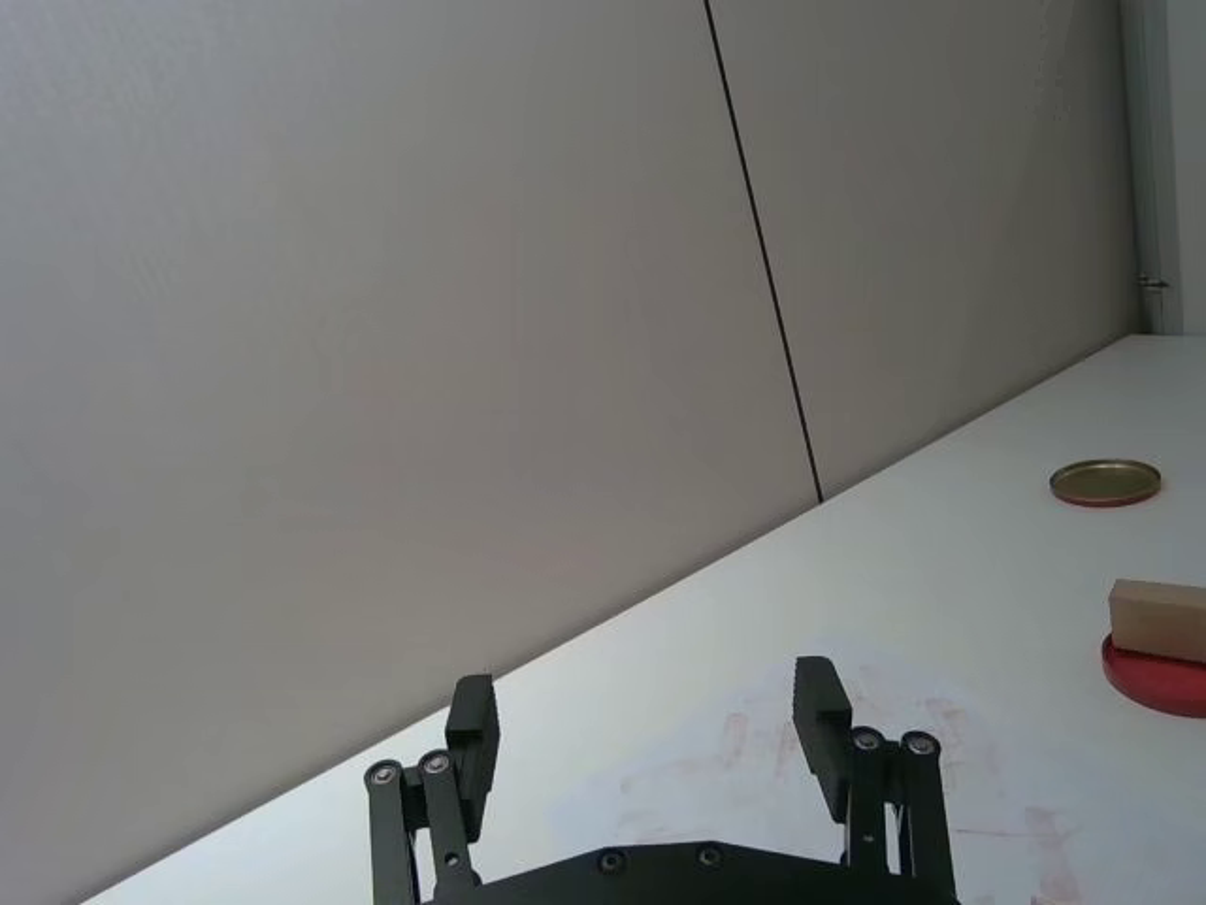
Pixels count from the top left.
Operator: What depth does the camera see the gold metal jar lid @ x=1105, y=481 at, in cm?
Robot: 51.4 cm
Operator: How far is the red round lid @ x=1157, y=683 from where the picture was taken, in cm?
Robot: 32.8 cm
